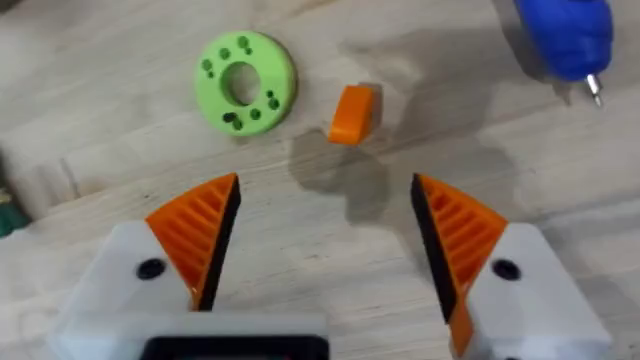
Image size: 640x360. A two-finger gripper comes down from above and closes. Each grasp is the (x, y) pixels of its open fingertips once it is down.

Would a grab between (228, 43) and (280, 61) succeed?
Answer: No

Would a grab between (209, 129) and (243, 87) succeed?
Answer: Yes

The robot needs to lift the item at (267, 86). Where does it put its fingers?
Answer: [[249, 81], [258, 22]]

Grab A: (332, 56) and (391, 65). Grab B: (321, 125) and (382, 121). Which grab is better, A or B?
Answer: B

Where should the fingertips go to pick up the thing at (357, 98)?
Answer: [[324, 109], [382, 117]]

